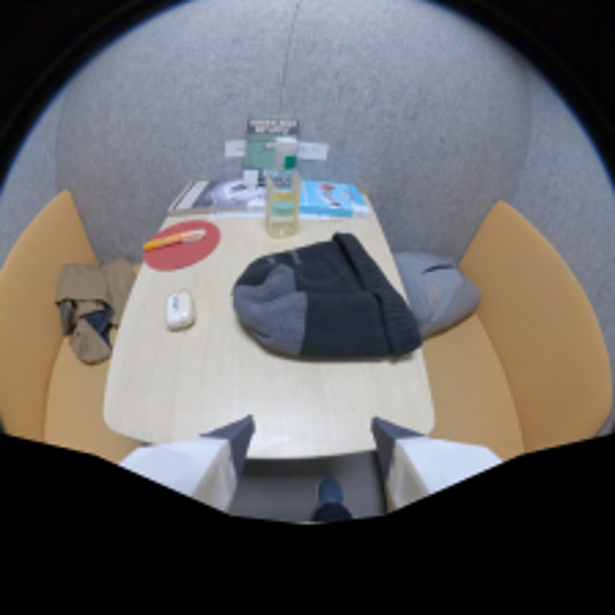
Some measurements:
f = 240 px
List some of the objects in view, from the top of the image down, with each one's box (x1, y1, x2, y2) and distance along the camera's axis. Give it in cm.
1. green sign: [244, 118, 299, 176]; 53.7 cm
2. clear plastic bottle: [266, 137, 302, 239]; 38.9 cm
3. magazine: [167, 178, 266, 217]; 54.6 cm
4. blue book: [299, 181, 371, 217]; 56.8 cm
5. red round coaster: [143, 220, 220, 272]; 40.4 cm
6. dark gray beanie: [233, 233, 423, 357]; 31.4 cm
7. gray bag: [395, 253, 480, 338]; 62.5 cm
8. white earbud case: [165, 291, 195, 329]; 29.8 cm

